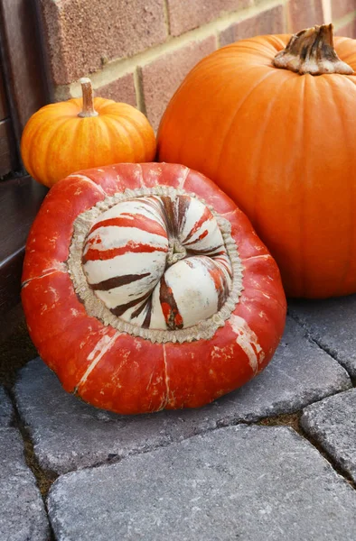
Estimate the camera's range to point (x=291, y=240). -> 840 millimeters.
Is the small orange pumpkin at (x=84, y=136) more than 1000 millimeters from where the picture was taken? -> No.
distance the turk's turban squash at (x=148, y=289) and the grey paving stone at (x=137, y=434) -> 104 millimeters.
If you stretched a string from the small orange pumpkin at (x=84, y=136) straight to point (x=261, y=429), how long would it be? -> 274 millimeters.
Range to the pumpkin stem at (x=312, y=53)? -> 843 millimeters.
